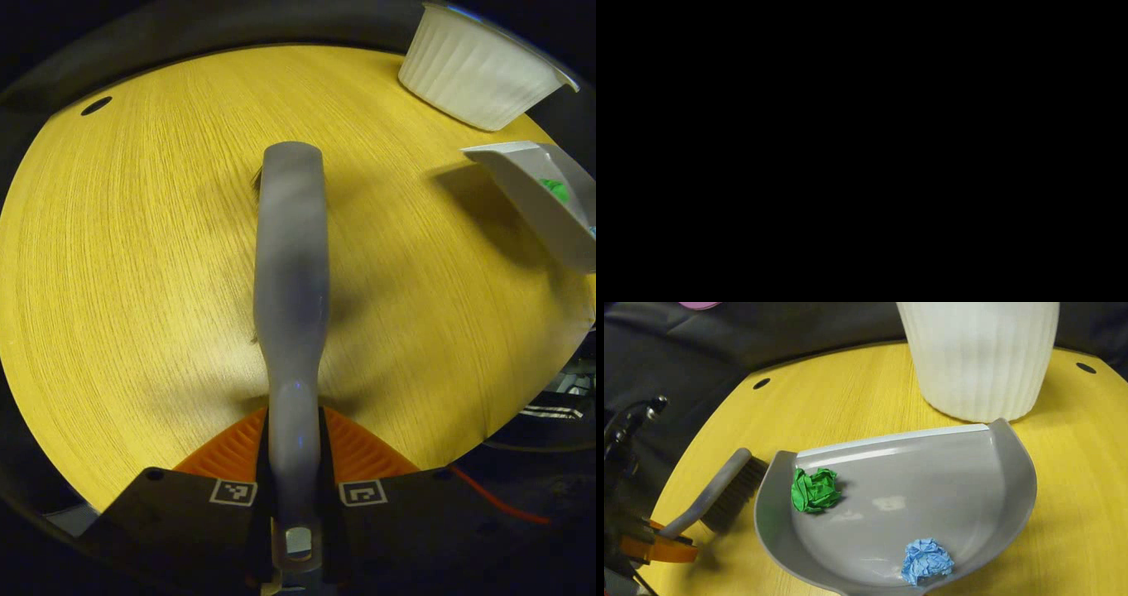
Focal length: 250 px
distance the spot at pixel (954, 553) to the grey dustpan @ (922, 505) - 5cm.
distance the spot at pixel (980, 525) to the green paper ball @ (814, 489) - 13cm.
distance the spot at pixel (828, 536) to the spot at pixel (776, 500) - 5cm.
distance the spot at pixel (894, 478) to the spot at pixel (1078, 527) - 16cm.
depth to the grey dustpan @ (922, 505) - 17cm.
